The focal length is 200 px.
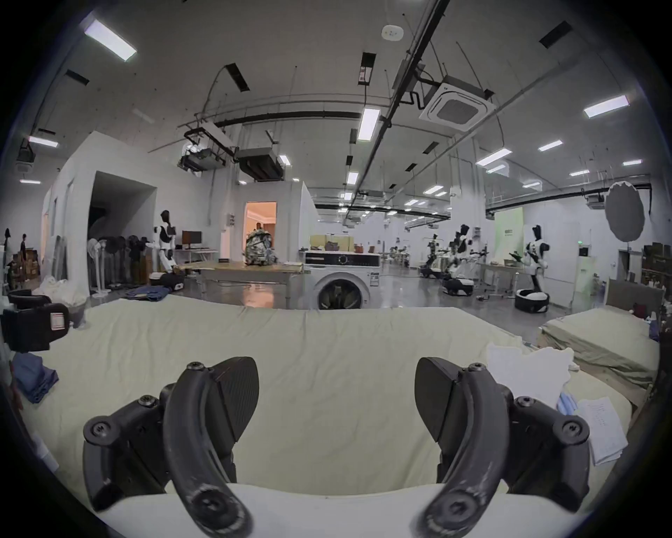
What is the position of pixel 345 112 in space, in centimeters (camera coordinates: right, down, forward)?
(19.0, -319.8, 326.7)

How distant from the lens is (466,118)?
2266 mm

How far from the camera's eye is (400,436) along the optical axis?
0.846ft

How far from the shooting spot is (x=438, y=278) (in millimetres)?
6062

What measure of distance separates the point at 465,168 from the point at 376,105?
161.60 inches

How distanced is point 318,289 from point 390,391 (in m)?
1.166

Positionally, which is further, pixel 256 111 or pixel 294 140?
pixel 294 140

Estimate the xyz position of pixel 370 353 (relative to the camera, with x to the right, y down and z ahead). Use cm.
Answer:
(10.4, 25.4, 56.2)

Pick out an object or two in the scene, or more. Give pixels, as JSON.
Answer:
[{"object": "white cloth", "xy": [526, 367]}]

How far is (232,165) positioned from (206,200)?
4.654 feet

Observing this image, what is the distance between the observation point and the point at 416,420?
291 mm

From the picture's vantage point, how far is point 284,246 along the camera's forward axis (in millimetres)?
6368

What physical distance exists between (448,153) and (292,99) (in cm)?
542.9

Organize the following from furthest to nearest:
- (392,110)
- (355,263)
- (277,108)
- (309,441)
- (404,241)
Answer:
(404,241) > (277,108) > (392,110) > (355,263) > (309,441)

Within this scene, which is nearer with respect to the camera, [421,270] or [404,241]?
[421,270]

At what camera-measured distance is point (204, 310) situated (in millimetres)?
820

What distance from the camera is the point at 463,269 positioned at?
13.471 feet

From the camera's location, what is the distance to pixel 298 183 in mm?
6197
